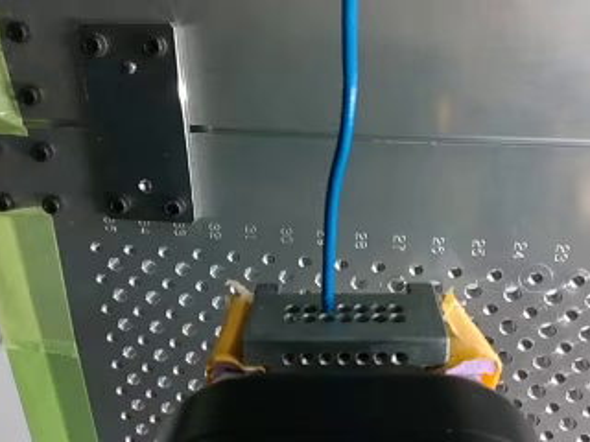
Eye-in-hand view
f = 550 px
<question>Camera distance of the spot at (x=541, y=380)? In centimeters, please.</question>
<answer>29.5</answer>
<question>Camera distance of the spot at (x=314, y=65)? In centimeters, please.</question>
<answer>26.1</answer>
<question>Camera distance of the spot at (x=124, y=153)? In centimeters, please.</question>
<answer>29.5</answer>
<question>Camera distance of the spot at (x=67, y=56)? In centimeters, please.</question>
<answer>28.6</answer>
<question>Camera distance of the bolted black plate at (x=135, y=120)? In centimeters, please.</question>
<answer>28.6</answer>
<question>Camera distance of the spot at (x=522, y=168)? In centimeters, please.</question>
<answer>25.7</answer>
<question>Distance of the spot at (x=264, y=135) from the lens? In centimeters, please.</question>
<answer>27.9</answer>
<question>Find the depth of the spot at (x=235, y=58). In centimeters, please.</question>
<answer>26.8</answer>
